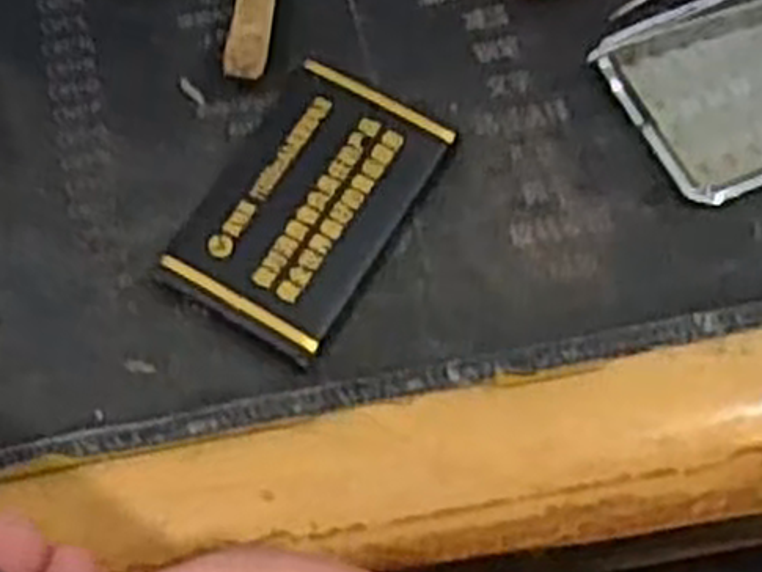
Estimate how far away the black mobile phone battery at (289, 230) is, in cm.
33.5
